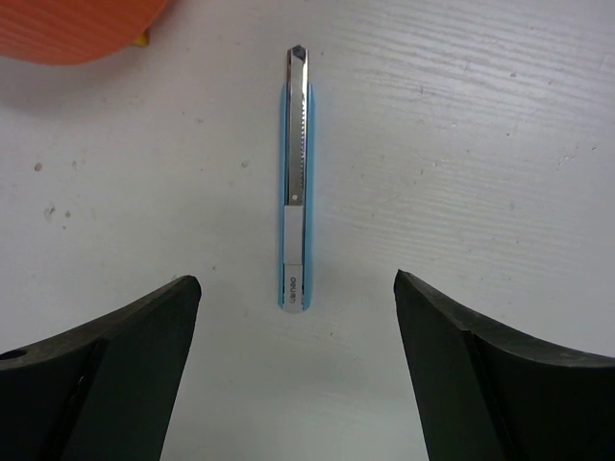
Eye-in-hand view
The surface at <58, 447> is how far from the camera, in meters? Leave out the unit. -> 0.069
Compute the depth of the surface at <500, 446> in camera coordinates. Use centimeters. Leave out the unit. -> 7.0
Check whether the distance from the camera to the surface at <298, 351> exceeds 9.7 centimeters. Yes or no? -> yes
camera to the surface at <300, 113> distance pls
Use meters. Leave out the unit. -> 0.198
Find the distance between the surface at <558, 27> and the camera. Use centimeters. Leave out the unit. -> 18.0
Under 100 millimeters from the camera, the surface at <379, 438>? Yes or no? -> no
